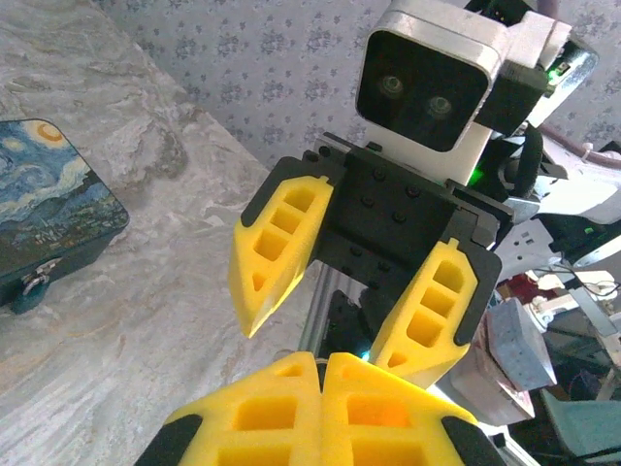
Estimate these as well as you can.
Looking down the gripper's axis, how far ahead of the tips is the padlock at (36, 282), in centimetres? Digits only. 19.0
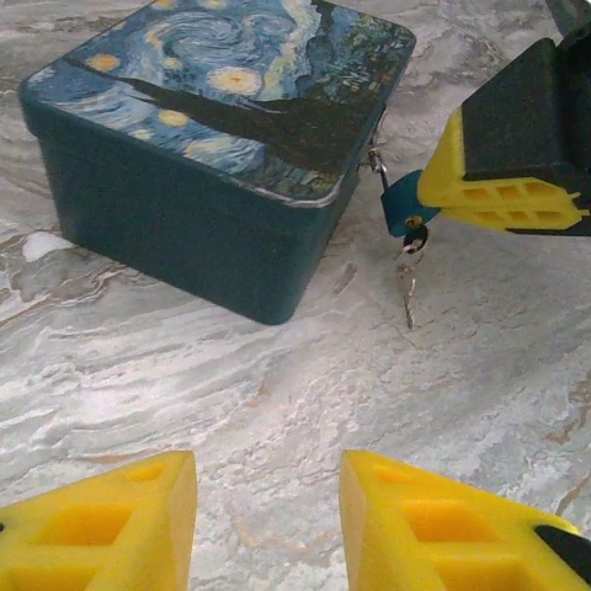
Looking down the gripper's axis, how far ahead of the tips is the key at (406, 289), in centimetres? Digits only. 15.1
